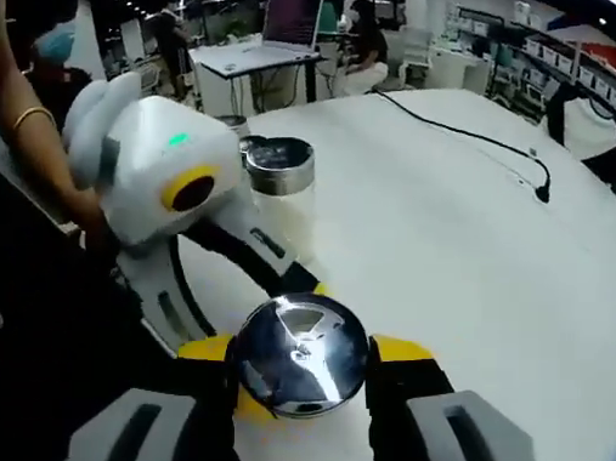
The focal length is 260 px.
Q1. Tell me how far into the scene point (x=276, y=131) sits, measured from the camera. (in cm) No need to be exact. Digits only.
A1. 54

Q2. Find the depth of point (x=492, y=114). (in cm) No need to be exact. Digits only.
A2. 75

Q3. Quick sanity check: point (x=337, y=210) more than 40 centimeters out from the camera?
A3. No

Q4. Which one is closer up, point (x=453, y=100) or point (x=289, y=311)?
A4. point (x=289, y=311)

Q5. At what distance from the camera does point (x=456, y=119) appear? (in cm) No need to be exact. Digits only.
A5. 64

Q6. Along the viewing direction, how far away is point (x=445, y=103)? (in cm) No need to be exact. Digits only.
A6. 77

